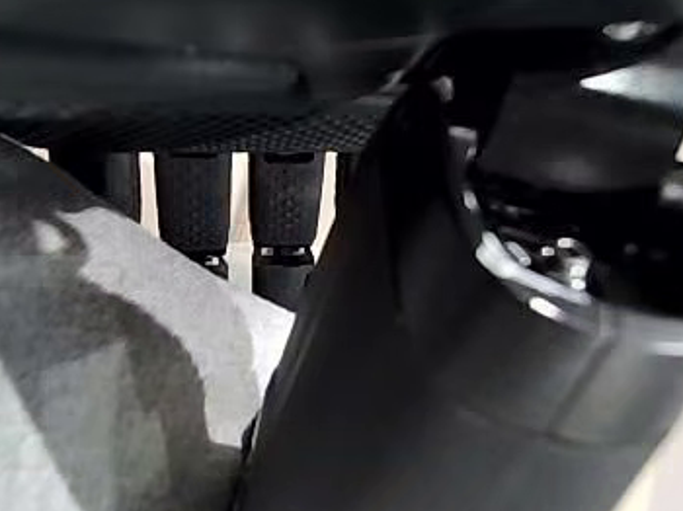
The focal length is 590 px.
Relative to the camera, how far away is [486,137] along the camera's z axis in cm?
6.6

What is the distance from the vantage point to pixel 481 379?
0.200 ft

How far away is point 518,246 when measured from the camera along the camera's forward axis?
2.50 inches

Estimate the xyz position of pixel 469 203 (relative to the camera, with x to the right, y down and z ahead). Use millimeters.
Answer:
(12, -5, 60)

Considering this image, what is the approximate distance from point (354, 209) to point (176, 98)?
0.084 ft

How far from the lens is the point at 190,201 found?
0.131 m

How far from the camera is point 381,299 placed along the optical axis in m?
0.067

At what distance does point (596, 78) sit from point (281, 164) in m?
0.077

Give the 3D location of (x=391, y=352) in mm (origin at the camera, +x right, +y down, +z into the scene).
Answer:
(5, 10, 67)

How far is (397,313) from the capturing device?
0.215 ft

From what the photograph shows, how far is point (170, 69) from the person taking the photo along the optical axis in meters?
0.060

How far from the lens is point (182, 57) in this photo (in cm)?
5.8

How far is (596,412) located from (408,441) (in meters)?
0.019

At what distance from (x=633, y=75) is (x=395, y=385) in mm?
40

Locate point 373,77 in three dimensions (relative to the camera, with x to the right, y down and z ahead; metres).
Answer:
(0.004, -0.021, 0.069)

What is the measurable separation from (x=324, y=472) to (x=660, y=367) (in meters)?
0.040

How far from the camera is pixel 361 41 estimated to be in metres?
0.058
